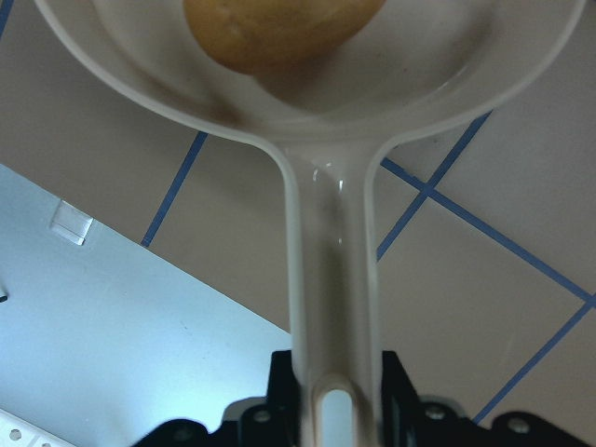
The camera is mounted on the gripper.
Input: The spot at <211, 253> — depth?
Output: Approx. 50.5 centimetres.
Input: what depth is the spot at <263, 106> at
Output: Approx. 19.2 centimetres.
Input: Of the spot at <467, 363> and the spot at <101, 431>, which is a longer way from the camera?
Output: The spot at <101, 431>.
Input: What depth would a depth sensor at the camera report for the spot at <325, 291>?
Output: Approx. 13.9 centimetres.
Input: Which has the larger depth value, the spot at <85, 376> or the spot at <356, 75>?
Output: The spot at <85, 376>.
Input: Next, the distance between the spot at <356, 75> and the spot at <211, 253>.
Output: Approx. 35.1 centimetres.
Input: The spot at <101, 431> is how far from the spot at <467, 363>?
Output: Approx. 150.9 centimetres.
